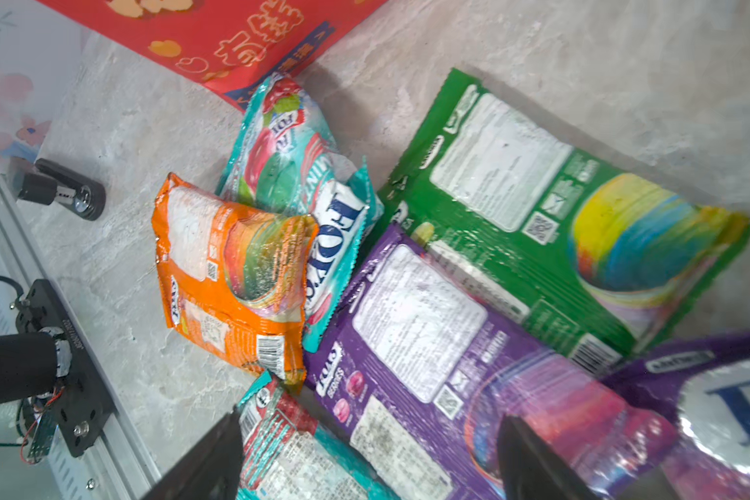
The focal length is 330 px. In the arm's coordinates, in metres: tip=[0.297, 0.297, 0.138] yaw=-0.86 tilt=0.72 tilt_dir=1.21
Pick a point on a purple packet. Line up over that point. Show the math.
Purple packet: at (425, 338)
Going straight down, the gripper lands at: (432, 371)
Gap right in the image ≈ -0.003 m
Gap up in the image ≈ 0.015 m
Image right, in the arm's axes = (cos(yaw), sin(yaw)) = (cos(-0.86), sin(-0.86)) = (0.652, -0.758)
Image up, in the arm's axes = (-sin(yaw), cos(yaw)) = (0.758, 0.652)
Move = gap right * image right + gap up * image up = -0.003 * (0.652, -0.758) + 0.015 * (0.758, 0.652) = (0.009, 0.012) m
New position = tip + move = (0.297, 0.297) + (0.009, 0.012) = (0.306, 0.309) m
Distance to move = sqrt(0.009^2 + 0.012^2) = 0.015 m
Already lined up (within 0.02 m)? 0.015 < 0.02, so yes
